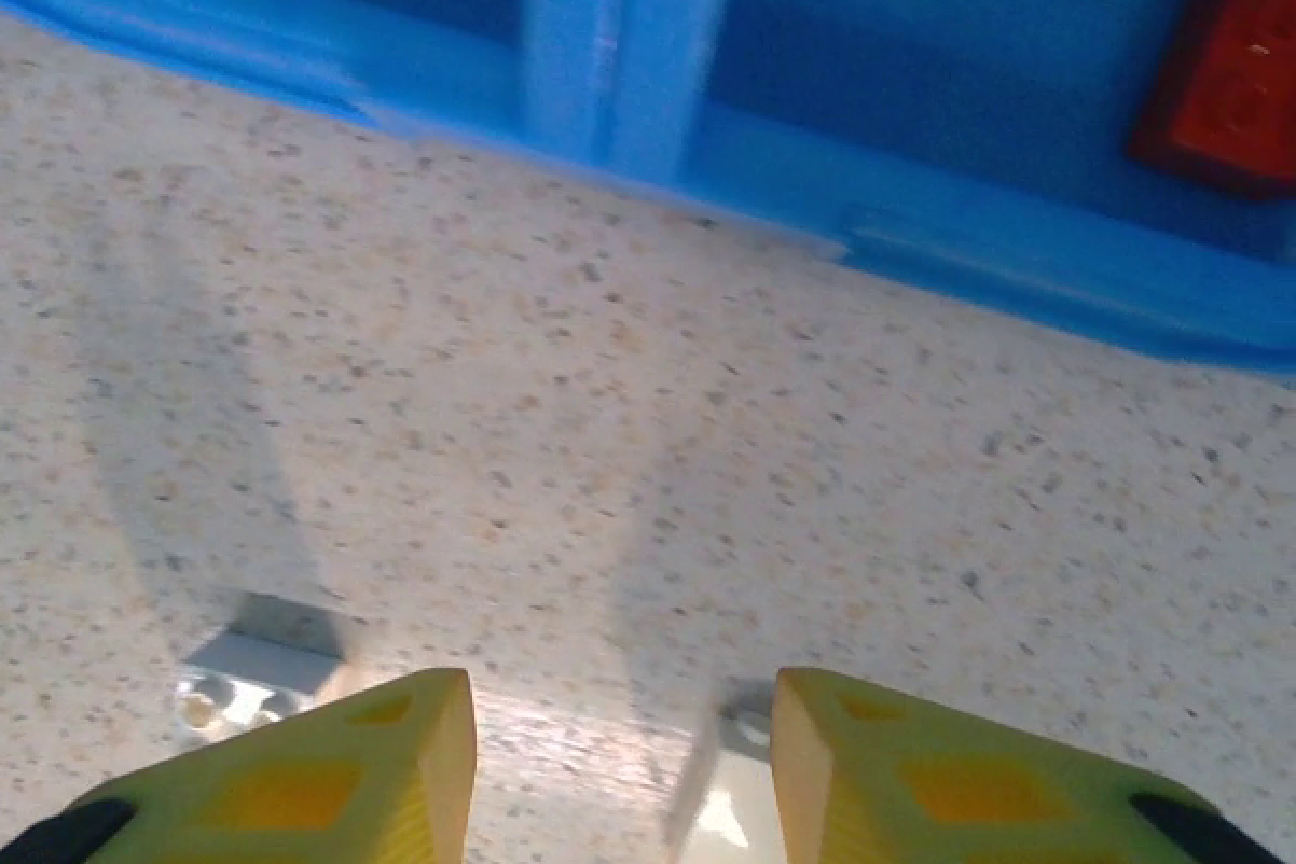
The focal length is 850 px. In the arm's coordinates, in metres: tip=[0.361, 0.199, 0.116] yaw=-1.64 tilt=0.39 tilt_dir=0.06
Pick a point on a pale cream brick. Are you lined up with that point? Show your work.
Pale cream brick: at (719, 821)
Going straight down, the gripper lands at: (644, 517)
Gap right in the image ≈ 0.016 m
Gap up in the image ≈ -0.066 m
Image right, in the arm's axes = (cos(yaw), sin(yaw)) = (cos(-1.64), sin(-1.64)) = (-0.069, -0.998)
Image up, in the arm's axes = (-sin(yaw), cos(yaw)) = (0.998, -0.069)
Move = gap right · image right + gap up · image up = 0.016 · (-0.069, -0.998) + (-0.066) · (0.998, -0.069) = (-0.067, -0.011) m
Goal = tip + move = (0.361, 0.199) + (-0.067, -0.011) = (0.294, 0.188) m
Length of the move = √((-0.067)² + (-0.011)²) = 0.068 m
Lined up (within 0.02 m)? 0.068 ≥ 0.02, so no
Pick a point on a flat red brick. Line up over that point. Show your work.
Flat red brick: at (1223, 57)
Going straight down, the gripper lands at: (644, 517)
Gap right in the image ≈ 0.110 m
Gap up in the image ≈ 0.092 m
Image right, in the arm's axes = (cos(yaw), sin(yaw)) = (cos(-1.64), sin(-1.64)) = (-0.069, -0.998)
Image up, in the arm's axes = (-sin(yaw), cos(yaw)) = (0.998, -0.069)
Move = gap right · image right + gap up · image up = 0.110 · (-0.069, -0.998) + 0.092 · (0.998, -0.069) = (0.084, -0.116) m
Goal = tip + move = (0.361, 0.199) + (0.084, -0.116) = (0.445, 0.083) m
Length of the move = √(0.084² + (-0.116)²) = 0.143 m
Lined up before the move (within 0.02 m)? 0.143 ≥ 0.02, so no
